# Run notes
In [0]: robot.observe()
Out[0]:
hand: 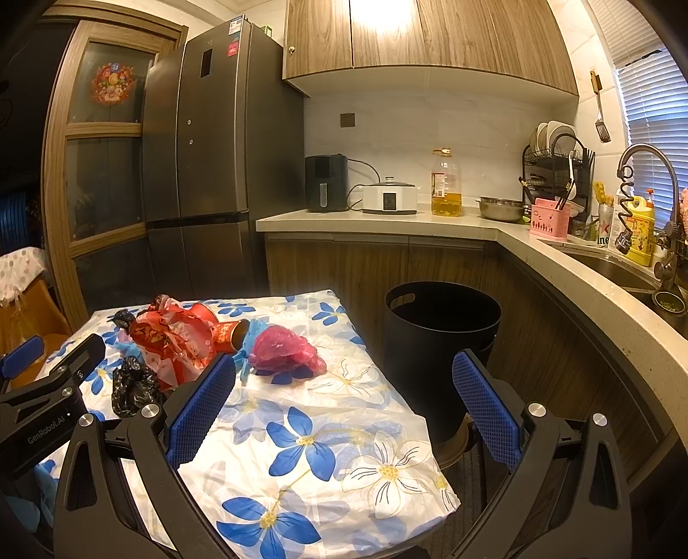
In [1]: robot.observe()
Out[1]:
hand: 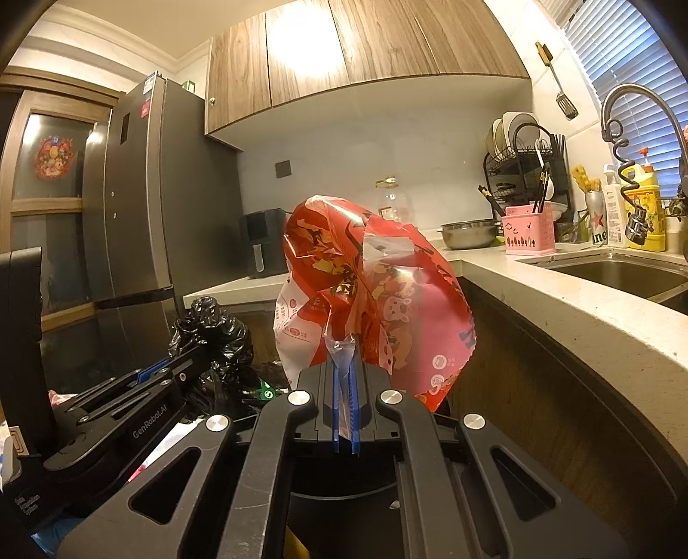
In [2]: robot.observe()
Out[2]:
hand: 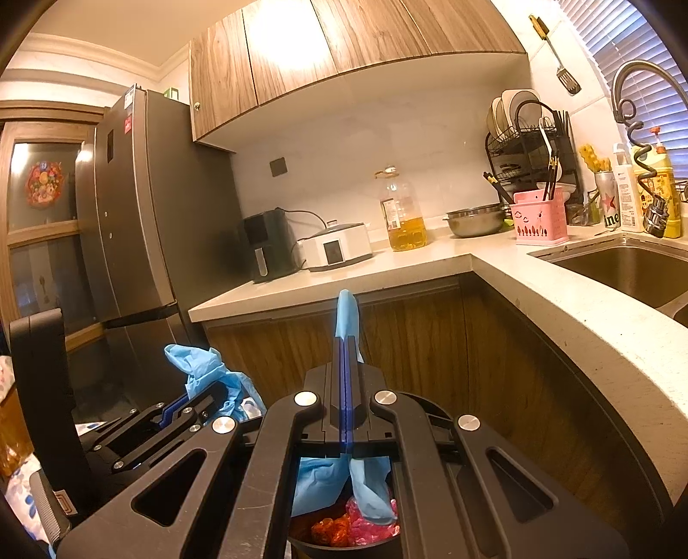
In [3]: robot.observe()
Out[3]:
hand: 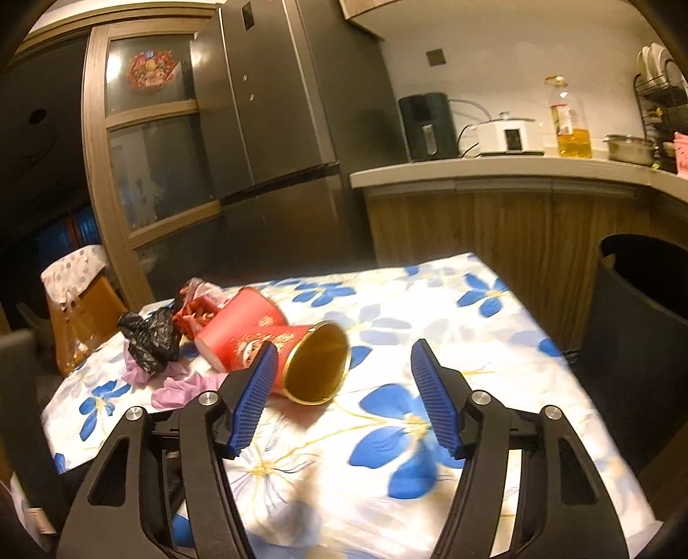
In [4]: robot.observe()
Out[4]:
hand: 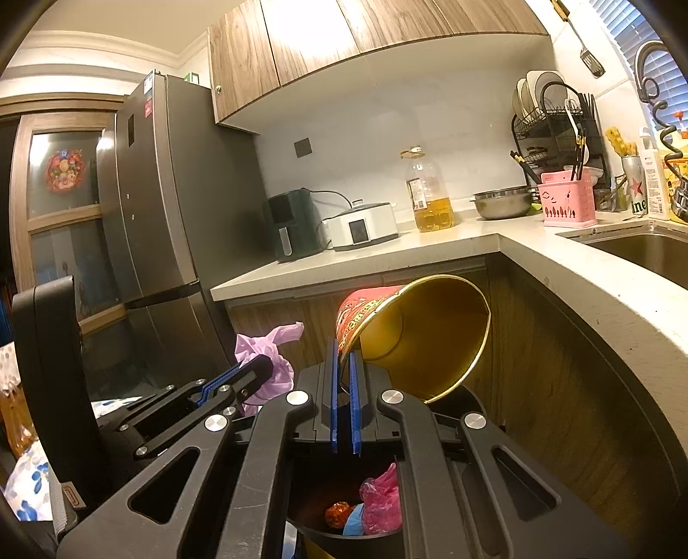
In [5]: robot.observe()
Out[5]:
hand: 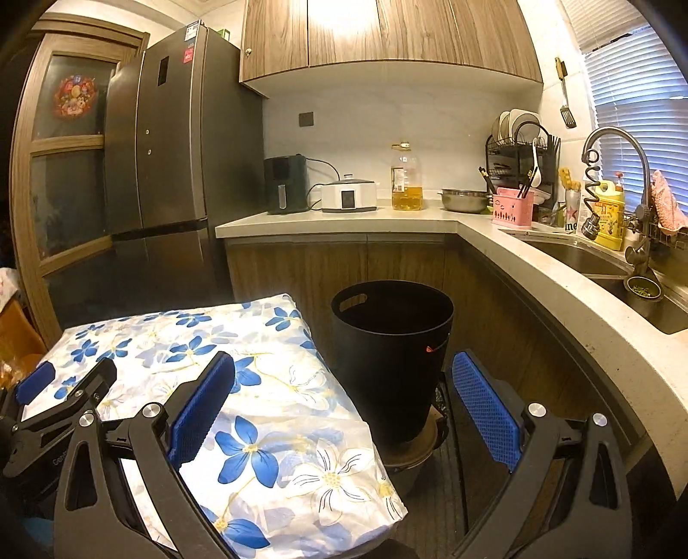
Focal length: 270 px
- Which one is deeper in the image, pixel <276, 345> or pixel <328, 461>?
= pixel <276, 345>
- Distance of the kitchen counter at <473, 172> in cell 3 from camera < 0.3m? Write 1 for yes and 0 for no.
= 0
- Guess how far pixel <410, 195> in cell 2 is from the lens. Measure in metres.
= 0.987
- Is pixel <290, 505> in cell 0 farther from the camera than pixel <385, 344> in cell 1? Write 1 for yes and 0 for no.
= 1
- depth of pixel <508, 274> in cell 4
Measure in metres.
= 0.600
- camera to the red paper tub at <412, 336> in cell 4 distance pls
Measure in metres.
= 0.168
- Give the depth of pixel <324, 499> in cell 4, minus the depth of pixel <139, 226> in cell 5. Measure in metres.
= -0.691
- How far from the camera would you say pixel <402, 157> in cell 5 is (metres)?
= 1.155
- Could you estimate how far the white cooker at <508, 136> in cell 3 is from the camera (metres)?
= 0.678
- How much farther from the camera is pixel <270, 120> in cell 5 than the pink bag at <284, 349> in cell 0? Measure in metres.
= 1.006
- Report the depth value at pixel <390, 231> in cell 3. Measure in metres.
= 0.881
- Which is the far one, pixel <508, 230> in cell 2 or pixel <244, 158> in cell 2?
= pixel <244, 158> in cell 2
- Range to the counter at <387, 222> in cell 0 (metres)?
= 0.948
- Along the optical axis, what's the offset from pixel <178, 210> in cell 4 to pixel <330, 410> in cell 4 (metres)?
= -0.736
